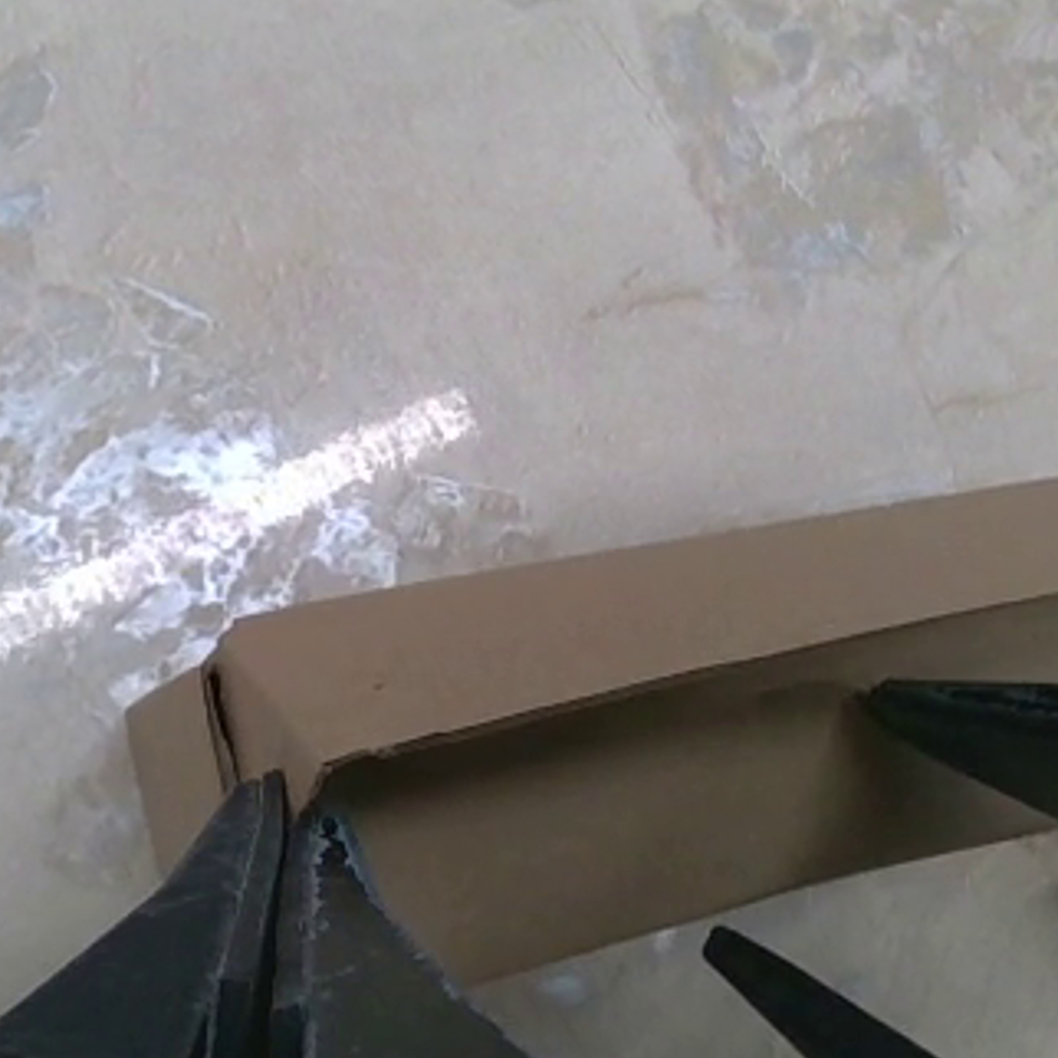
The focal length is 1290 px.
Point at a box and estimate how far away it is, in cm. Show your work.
Pixel: (583, 750)
Endpoints: (744, 529), (804, 885)
Span in pixels = sqrt((804 - 744)^2 + (885 - 529)^2) = 361 px
Physical span: about 5.5 cm
Distance = focal length * physical span / span in pixels = 1290 * 5.5 / 361 = 19.7 cm
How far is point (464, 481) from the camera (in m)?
0.285
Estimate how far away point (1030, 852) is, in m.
0.310
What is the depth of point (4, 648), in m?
0.253
